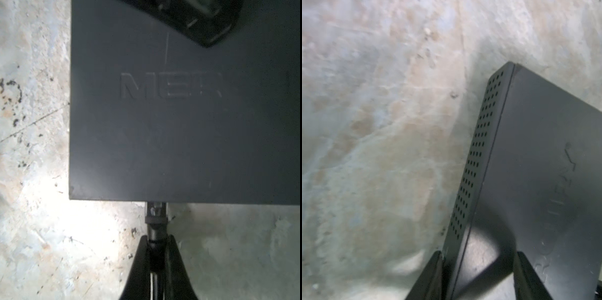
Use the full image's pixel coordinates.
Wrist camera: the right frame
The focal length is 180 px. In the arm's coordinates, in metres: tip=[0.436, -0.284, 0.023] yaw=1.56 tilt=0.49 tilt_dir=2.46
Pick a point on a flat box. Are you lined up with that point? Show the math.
Flat box: at (543, 159)
Where the gripper would land: (475, 261)
Offset right in the image ≈ 0.037 m
Offset up in the image ≈ 0.049 m
Image right, in the arm's axes = (cos(yaw), sin(yaw)) = (cos(1.56), sin(1.56)) = (0.011, 1.000)
Image up, in the arm's axes = (-sin(yaw), cos(yaw)) = (-1.000, 0.011)
Move = offset right × image right + offset up × image up = 0.037 × (0.011, 1.000) + 0.049 × (-1.000, 0.011) = (-0.049, 0.038) m
Goal = tip + move = (0.436, -0.284) + (-0.049, 0.038) = (0.387, -0.246) m
Length of the move = √((-0.049)² + 0.038²) = 0.062 m
Lined up (within 0.02 m)? 0.062 ≥ 0.02, so no
